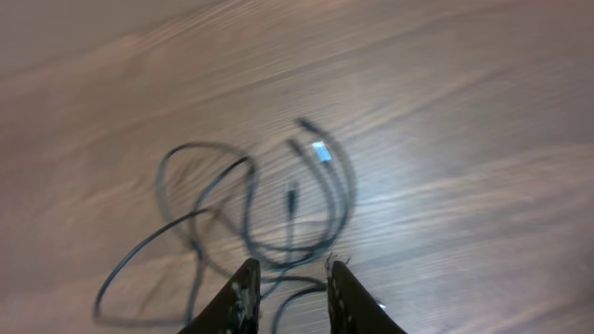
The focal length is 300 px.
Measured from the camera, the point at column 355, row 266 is 37.1 cm away.
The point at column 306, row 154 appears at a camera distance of 41.2 cm.
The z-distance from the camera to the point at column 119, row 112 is 46.9 cm.
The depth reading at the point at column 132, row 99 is 47.1 cm.
